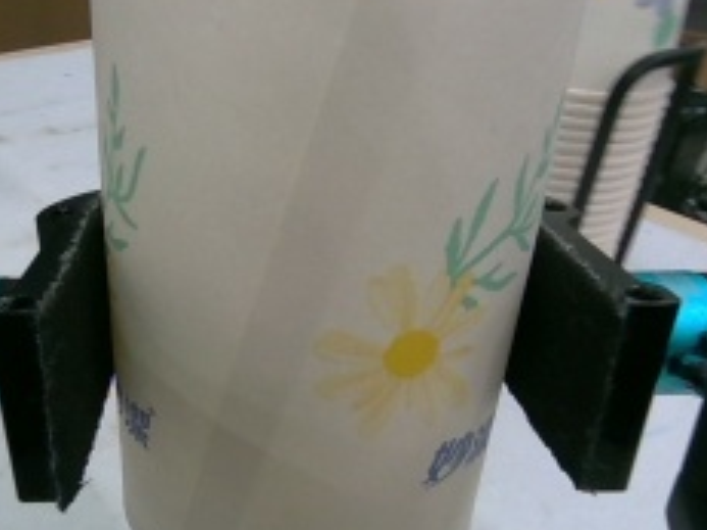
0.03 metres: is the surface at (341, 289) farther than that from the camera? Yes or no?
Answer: yes
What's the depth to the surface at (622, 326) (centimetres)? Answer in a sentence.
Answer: In camera coordinates, the surface at (622, 326) has a depth of 7.2 centimetres.
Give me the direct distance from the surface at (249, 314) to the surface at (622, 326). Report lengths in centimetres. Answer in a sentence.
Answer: Going straight from the surface at (249, 314) to the surface at (622, 326) covers 3.8 centimetres.
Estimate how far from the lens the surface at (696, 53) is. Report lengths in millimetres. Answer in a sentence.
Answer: The camera sees the surface at (696, 53) at a depth of 264 millimetres.
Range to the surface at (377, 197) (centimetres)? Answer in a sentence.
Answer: The distance from the camera to the surface at (377, 197) is 6.2 centimetres.
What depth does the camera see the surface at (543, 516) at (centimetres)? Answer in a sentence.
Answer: Along the camera's viewing axis, the surface at (543, 516) is 23.3 centimetres out.
